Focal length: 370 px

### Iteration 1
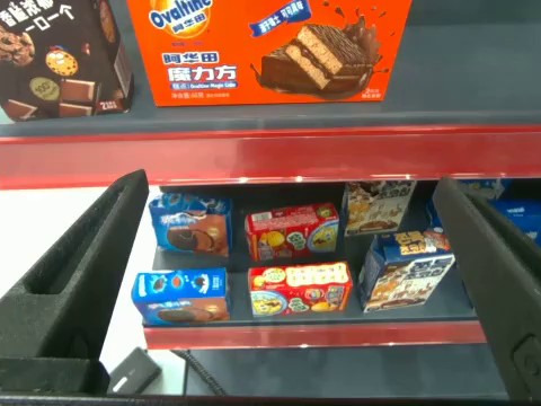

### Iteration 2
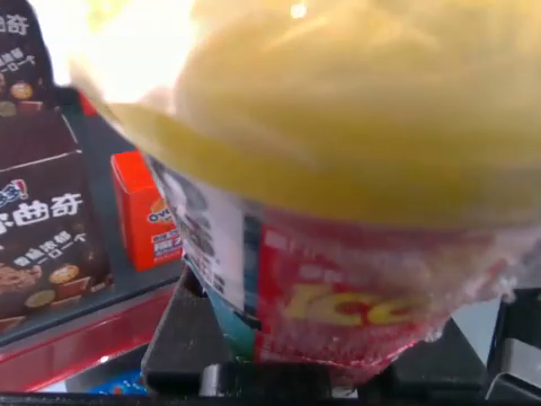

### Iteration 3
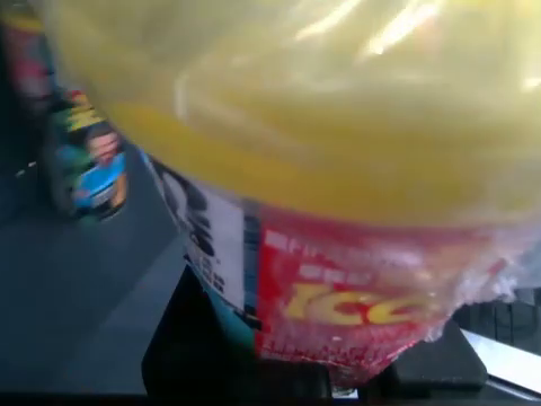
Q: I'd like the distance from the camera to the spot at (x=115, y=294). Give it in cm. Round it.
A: 33 centimetres
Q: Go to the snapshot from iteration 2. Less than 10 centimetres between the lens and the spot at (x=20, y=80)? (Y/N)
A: N
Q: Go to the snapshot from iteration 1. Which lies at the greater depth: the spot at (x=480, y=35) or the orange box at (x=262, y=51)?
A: the spot at (x=480, y=35)
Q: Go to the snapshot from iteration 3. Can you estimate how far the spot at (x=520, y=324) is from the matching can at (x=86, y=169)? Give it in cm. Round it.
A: 56 centimetres
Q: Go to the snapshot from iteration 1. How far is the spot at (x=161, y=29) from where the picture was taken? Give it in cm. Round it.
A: 19 centimetres
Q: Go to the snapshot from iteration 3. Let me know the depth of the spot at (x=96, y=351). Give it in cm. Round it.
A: 29 centimetres
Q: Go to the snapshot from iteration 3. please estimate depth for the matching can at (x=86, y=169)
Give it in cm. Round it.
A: 33 centimetres
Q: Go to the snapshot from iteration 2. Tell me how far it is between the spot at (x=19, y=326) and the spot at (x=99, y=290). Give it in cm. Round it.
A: 5 centimetres
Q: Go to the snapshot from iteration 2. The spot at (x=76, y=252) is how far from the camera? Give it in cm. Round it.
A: 22 centimetres
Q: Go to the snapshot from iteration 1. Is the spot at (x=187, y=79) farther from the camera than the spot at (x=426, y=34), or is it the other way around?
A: the spot at (x=426, y=34)
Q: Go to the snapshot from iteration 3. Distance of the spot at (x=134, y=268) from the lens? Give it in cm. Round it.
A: 36 centimetres
